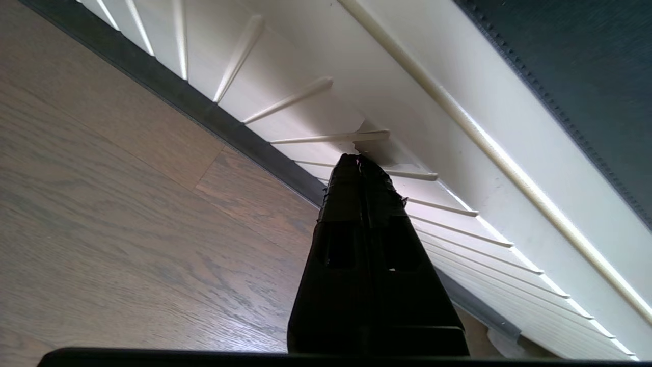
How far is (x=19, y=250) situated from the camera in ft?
1.33

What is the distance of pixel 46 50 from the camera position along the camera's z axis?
15.73 inches

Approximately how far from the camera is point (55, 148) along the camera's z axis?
41.0 centimetres

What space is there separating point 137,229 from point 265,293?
21.4 centimetres

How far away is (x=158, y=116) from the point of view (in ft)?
1.47

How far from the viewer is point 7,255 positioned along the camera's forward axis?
402 mm

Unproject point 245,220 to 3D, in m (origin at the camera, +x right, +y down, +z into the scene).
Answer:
(-0.127, 0.056, 0.506)

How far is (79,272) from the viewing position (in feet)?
1.41

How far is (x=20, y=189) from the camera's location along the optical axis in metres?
0.40

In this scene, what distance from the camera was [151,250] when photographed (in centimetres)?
45.9

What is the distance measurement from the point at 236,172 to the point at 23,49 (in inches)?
11.44

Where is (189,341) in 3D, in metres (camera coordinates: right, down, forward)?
(-0.209, 0.236, 0.490)

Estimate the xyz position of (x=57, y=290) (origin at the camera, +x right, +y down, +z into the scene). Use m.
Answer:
(-0.354, 0.138, 0.423)

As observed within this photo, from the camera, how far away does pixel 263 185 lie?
0.51 metres

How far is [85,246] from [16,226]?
7.8 cm

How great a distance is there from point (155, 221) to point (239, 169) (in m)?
0.14

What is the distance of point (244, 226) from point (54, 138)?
10.53 inches

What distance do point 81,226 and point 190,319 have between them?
0.653 ft
